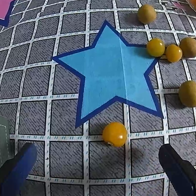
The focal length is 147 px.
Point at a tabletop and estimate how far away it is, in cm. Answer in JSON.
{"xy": [67, 167], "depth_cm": 12.9}
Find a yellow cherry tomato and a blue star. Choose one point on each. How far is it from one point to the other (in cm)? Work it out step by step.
Yellow cherry tomato: at (115, 134), depth ≈ 11.9 cm
Blue star: at (114, 75), depth ≈ 15.3 cm
Difference across the image ≈ 5.5 cm
Depth difference = 15.3 - 11.9 = 3.4 cm
Total distance = √(difference across the image² + depth difference²) = √(5.5² + 3.4²) = 6.5 cm
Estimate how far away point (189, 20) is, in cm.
16.9
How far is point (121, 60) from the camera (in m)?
0.16
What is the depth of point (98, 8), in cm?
18.6
